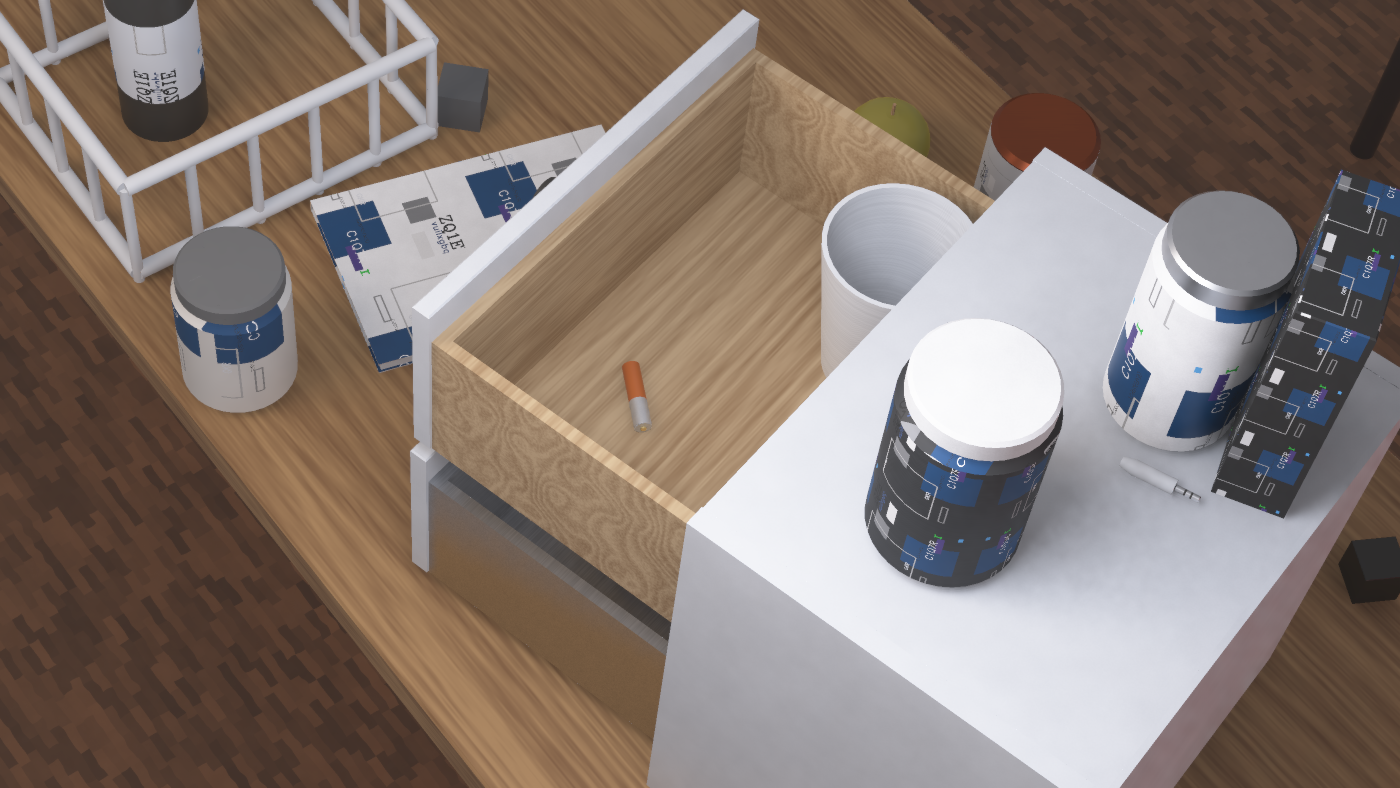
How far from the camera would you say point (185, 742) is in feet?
7.274

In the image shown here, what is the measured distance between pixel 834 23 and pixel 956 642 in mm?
746

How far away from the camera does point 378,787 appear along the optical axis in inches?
86.93

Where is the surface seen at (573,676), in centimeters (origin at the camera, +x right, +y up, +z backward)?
(-7.6, -17.0, -149.8)

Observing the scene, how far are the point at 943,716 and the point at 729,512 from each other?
0.484ft

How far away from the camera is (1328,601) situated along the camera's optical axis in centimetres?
159.4

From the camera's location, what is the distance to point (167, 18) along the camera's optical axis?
1.632 m

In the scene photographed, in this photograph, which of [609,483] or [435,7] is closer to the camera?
[609,483]

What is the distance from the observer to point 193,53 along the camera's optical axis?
5.504 feet

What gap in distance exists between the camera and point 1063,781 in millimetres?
1174

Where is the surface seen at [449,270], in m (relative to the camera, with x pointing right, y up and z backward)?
(-0.168, 0.083, -1.673)

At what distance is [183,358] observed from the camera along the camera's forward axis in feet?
5.179

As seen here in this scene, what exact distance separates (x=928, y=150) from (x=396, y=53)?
37.5 cm

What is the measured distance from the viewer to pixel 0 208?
2.536m

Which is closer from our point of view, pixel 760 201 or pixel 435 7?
pixel 760 201

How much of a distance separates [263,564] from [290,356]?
0.773 m

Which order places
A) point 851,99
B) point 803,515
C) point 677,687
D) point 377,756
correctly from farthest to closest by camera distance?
point 377,756
point 851,99
point 677,687
point 803,515
